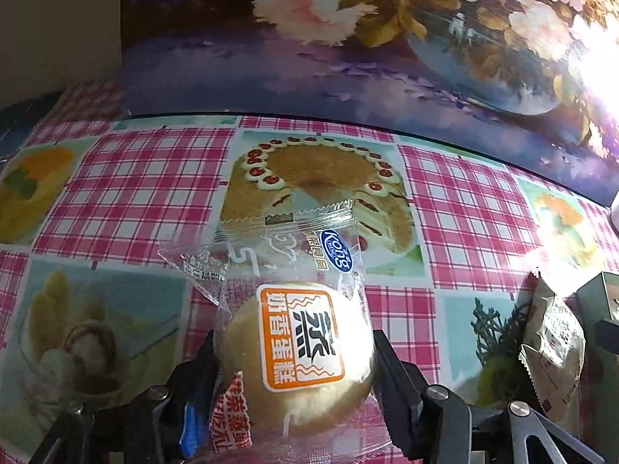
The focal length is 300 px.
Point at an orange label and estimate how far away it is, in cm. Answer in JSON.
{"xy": [299, 325], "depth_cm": 8.5}
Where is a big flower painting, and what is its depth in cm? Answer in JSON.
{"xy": [457, 36], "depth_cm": 15.3}
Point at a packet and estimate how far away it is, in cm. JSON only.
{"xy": [296, 406], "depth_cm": 7.8}
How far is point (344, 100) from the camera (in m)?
0.204
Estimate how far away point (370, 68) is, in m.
0.183
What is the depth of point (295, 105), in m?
0.209
